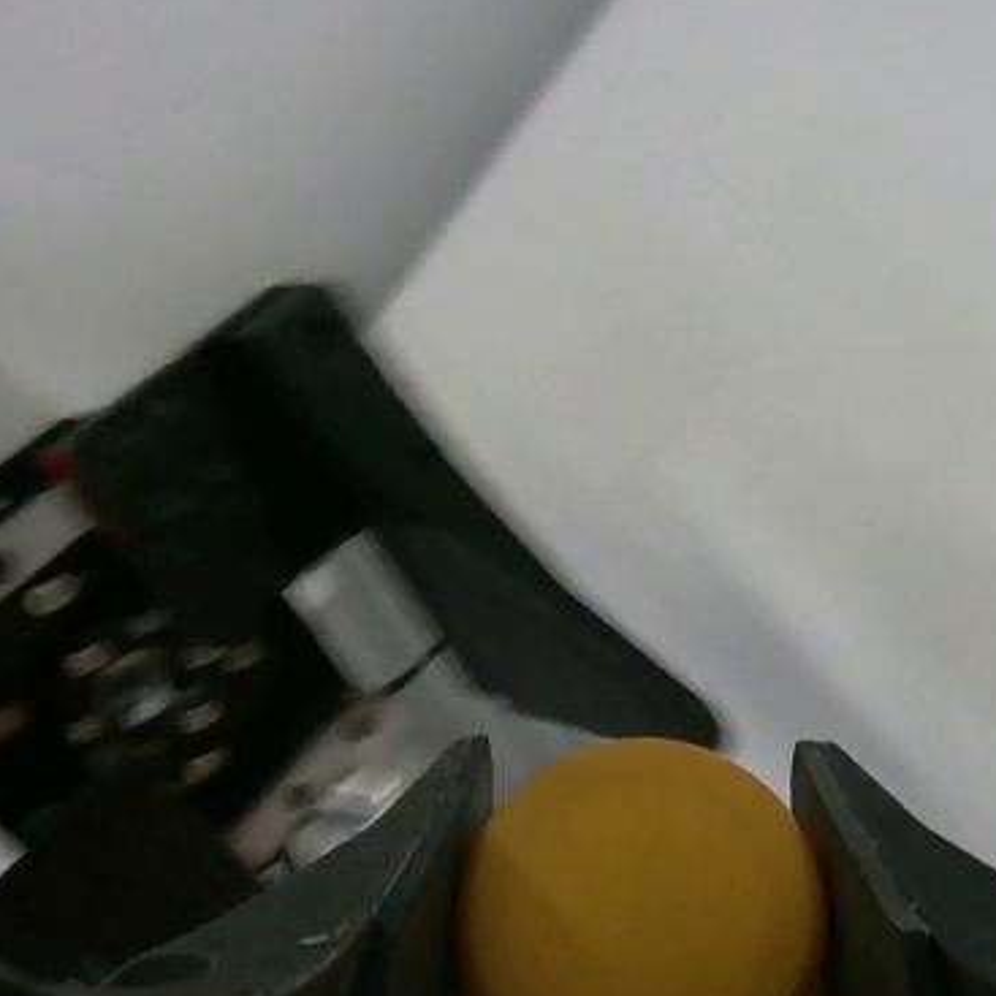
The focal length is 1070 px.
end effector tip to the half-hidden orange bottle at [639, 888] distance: 4 cm.
